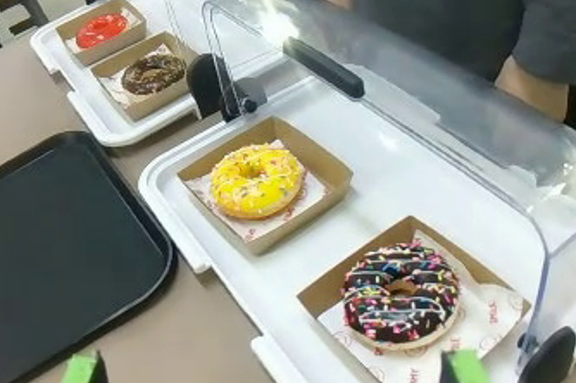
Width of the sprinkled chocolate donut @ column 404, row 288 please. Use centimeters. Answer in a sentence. The true width of the sprinkled chocolate donut @ column 404, row 288 is 8.7 centimeters.
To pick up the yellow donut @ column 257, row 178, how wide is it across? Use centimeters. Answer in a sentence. The real width of the yellow donut @ column 257, row 178 is roughly 8.9 centimeters.
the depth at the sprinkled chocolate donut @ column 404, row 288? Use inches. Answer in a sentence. The sprinkled chocolate donut @ column 404, row 288 appears at a camera distance of 18.1 inches.
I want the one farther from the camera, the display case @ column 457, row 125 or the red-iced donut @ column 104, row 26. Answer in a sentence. Of the display case @ column 457, row 125 and the red-iced donut @ column 104, row 26, the one farther from the camera is the red-iced donut.
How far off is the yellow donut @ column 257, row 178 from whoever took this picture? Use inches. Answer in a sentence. Seen from the camera, the yellow donut @ column 257, row 178 lies at a depth of 23.7 inches.
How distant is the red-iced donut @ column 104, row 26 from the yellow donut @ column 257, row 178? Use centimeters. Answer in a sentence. Measured in 3D, the distance from the yellow donut @ column 257, row 178 to the red-iced donut @ column 104, row 26 is 50.2 centimeters.
